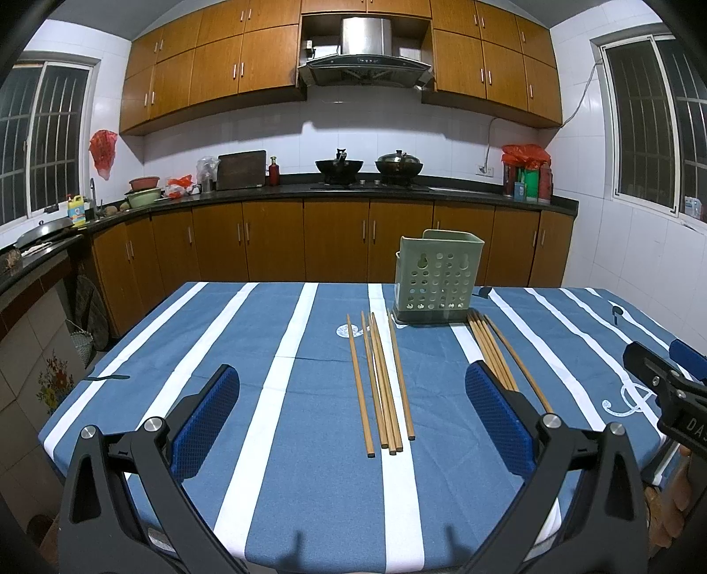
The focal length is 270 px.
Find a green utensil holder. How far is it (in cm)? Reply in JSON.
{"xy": [435, 277], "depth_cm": 41.6}
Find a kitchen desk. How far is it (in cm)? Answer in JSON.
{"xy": [283, 397], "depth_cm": 28.9}
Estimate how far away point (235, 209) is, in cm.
153.1
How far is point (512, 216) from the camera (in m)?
1.54
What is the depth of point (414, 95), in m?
1.74
